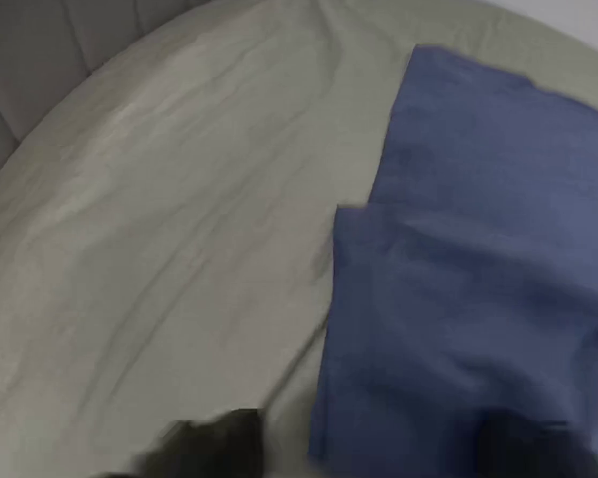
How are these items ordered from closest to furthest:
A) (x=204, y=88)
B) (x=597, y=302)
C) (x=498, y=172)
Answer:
1. (x=597, y=302)
2. (x=498, y=172)
3. (x=204, y=88)

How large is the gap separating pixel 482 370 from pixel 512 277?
5.8 centimetres

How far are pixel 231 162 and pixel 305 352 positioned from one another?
135 millimetres

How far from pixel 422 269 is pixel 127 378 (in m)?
0.168

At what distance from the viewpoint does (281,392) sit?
0.123 m

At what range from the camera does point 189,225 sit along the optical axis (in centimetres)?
17.9

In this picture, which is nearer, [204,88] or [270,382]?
[270,382]

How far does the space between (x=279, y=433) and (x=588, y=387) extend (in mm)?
177

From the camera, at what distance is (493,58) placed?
302mm

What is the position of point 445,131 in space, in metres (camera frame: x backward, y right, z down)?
(-0.206, 0.106, -0.086)

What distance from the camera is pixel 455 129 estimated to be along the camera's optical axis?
0.681 feet

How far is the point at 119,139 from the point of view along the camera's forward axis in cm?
24.9

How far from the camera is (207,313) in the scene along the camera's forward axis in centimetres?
14.7

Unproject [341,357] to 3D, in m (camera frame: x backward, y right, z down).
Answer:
(-0.127, 0.017, 0.052)

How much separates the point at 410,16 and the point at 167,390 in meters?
0.560

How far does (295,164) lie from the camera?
0.196 meters

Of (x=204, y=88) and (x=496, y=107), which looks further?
(x=204, y=88)

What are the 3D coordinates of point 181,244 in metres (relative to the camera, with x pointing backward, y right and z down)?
(-0.172, -0.069, 0.001)

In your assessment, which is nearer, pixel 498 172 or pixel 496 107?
pixel 498 172

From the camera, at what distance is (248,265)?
0.519 ft

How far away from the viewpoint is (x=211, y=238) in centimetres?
17.1

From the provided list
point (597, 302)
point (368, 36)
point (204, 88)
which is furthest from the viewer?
point (368, 36)

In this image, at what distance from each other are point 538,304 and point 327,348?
12.8 cm
